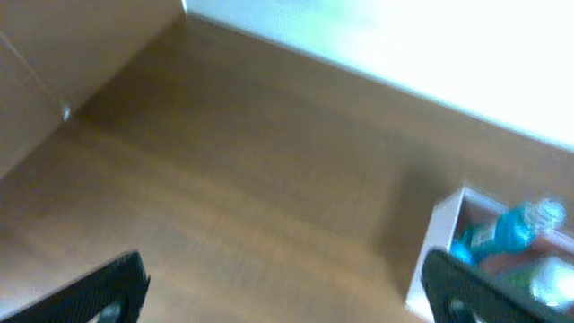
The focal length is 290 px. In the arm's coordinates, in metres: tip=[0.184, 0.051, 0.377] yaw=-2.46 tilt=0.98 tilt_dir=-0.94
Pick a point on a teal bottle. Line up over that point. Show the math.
Teal bottle: pixel (505, 236)
Spot straight below the gripper: (264, 315)
Gap right in the picture: about 0.331 m
Gap up in the picture: about 0.098 m
Picture right, in the arm's axes = (cos(yaw), sin(yaw)) = (cos(-2.46), sin(-2.46)) = (-0.777, -0.630)
Picture up, in the arm's axes = (-sin(yaw), cos(yaw)) = (0.630, -0.777)
Move = gap right * picture right + gap up * picture up = 0.331 * (-0.777, -0.630) + 0.098 * (0.630, -0.777) = (-0.195, -0.285) m
Goal = tip + move = (0.184, 0.051) + (-0.195, -0.285) = (-0.011, -0.234) m
Distance to move = sqrt((-0.195)^2 + (-0.285)^2) = 0.345 m
Lined up to begin with (within 0.02 m)? 0.345 >= 0.02, so no
